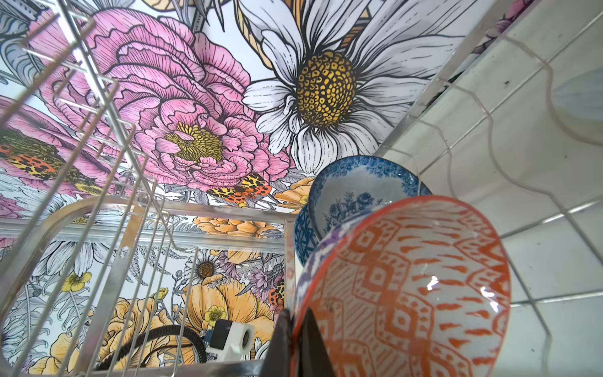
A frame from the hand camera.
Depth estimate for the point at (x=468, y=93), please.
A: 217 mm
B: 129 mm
A
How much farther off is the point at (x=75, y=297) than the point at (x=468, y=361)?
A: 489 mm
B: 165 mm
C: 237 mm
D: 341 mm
A
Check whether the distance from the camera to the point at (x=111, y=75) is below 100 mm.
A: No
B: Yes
A
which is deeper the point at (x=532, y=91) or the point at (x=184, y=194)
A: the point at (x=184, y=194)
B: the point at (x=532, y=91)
A
